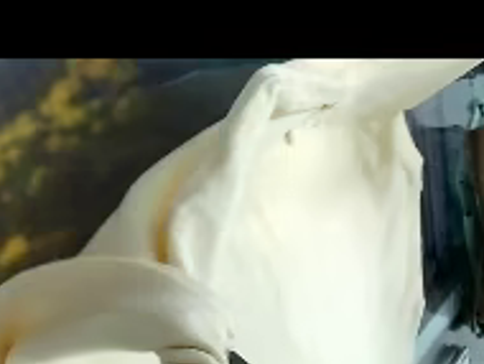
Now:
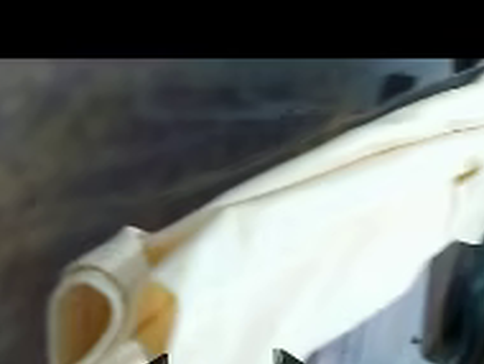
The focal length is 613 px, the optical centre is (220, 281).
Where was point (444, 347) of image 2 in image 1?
[431, 293]
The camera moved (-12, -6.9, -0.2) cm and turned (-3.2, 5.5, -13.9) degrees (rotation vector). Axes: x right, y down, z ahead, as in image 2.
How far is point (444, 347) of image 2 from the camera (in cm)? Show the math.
Match in image 1: (431, 293)
Lens distortion: small
With the camera's turn undone = (431, 293) rotated by (3.2, -5.5, 13.9) degrees = (363, 301)
Disparity in x = 363 − 444 = -81 px
Pixels from centre = 363 − 220 = 143 px
Depth = (focal length × move right − pixels from centre × move ahead) / disparity = (613 × (-12) − 143 × (-0.2)) / (-81) = (-7356 − (-28.6)) / (-81) = -7327.4 / (-81) = 90.5 cm
